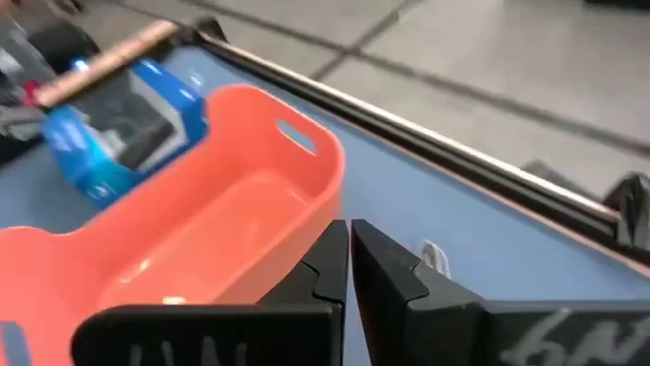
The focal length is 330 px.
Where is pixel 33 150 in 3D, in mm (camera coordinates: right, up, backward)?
(-462, 46, -520)

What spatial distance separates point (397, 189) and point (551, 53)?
182.7 centimetres

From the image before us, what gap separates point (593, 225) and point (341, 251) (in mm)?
303

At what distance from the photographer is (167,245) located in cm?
36.3

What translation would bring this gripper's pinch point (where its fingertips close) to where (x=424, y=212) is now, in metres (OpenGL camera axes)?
(0.090, -0.014, -0.220)

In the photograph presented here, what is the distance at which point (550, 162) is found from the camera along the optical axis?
4.298 feet

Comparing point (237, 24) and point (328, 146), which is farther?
point (237, 24)

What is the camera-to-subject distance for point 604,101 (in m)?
1.430

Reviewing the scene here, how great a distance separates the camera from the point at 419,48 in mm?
1880

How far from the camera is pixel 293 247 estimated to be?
234 mm

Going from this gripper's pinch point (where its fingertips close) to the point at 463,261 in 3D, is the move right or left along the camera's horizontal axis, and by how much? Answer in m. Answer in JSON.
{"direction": "right", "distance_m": 0.115}

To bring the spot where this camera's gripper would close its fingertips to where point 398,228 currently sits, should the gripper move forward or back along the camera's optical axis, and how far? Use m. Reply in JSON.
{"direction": "forward", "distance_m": 0.215}

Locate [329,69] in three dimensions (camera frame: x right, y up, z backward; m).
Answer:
(0.039, 0.644, -1.929)

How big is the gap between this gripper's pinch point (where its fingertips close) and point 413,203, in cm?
24.3

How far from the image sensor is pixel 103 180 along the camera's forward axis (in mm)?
392

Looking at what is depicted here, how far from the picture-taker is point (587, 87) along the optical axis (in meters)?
1.493

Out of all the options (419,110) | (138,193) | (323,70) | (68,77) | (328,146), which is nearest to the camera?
(328,146)

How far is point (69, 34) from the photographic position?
5.639ft

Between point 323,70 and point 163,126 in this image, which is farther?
point 323,70

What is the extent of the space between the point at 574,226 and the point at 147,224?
41.3 centimetres

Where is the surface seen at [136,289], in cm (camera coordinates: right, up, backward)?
(-19.3, -11.3, -33.9)

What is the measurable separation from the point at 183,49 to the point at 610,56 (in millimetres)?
1948

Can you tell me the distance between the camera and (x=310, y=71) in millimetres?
1958

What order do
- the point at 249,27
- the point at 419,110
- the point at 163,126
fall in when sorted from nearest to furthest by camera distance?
the point at 163,126 < the point at 419,110 < the point at 249,27

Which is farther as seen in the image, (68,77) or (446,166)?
(68,77)

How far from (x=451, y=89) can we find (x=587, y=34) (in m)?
0.801

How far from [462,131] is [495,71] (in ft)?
1.481
